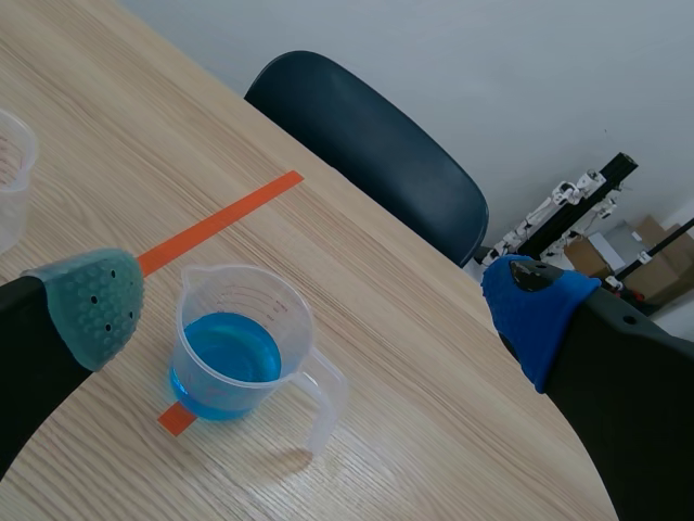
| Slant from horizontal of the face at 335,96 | 55° |
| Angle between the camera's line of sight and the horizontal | 41° |
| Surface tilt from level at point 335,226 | 0° |
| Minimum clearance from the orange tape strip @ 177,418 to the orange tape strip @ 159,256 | 11.9 cm |
